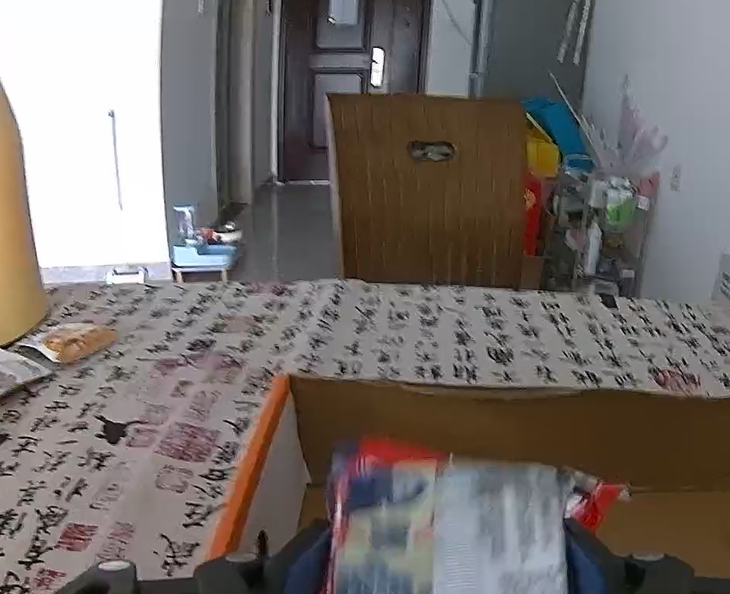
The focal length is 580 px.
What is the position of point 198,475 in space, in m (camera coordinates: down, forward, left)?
(0.099, 0.314, 0.098)

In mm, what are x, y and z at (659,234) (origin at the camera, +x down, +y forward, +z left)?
(-241, 1801, -990)

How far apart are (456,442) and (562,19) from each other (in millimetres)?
2878

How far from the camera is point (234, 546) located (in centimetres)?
18.1

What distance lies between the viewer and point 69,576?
23.6 cm

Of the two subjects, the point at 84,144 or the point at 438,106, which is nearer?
the point at 438,106

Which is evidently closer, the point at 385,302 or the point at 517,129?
the point at 385,302

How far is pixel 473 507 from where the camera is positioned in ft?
0.416

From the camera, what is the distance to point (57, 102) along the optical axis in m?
2.406

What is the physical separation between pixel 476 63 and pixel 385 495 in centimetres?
301.5

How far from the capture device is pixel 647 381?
0.411 metres

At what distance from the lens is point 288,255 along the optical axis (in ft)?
9.785

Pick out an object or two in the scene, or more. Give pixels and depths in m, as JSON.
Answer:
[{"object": "patterned tablecloth", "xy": [458, 335], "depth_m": 0.482}, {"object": "open cardboard box", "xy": [551, 435], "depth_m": 0.281}]

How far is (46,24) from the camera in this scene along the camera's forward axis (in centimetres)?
225.2

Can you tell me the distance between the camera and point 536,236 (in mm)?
1790

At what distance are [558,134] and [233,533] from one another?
2535 mm

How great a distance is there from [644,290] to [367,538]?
2.038 m

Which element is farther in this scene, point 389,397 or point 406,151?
point 406,151
